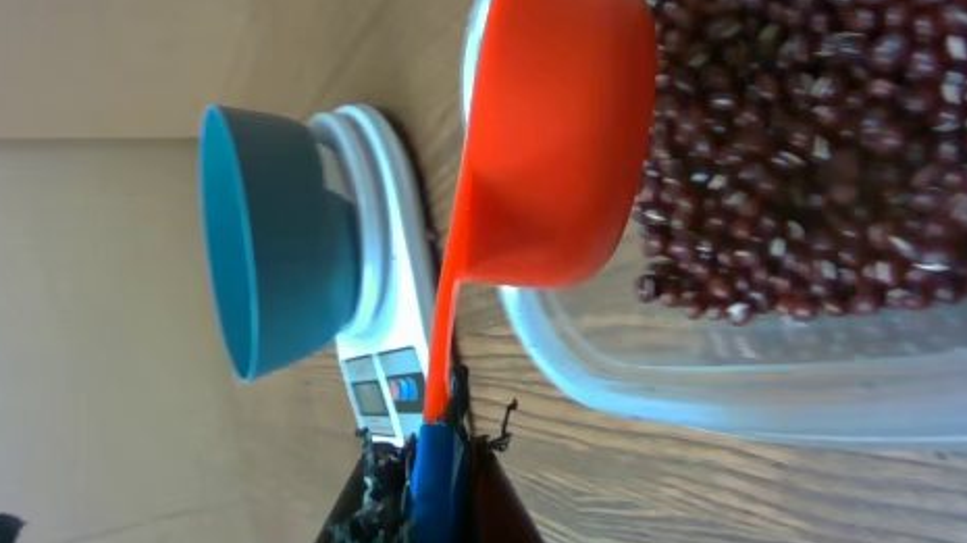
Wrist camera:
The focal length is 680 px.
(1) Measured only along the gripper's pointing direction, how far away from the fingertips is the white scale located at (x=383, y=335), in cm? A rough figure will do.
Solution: The white scale located at (x=383, y=335): 28cm.
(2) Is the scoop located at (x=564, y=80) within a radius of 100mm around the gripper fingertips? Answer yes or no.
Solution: yes
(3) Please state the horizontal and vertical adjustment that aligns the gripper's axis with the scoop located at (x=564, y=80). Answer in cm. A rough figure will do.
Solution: Move 2cm to the right and 5cm up.
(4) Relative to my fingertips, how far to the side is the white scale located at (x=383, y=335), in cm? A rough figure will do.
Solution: About 4cm to the left.
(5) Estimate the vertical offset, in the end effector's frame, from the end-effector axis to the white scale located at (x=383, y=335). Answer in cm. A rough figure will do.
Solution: Go 16cm down.
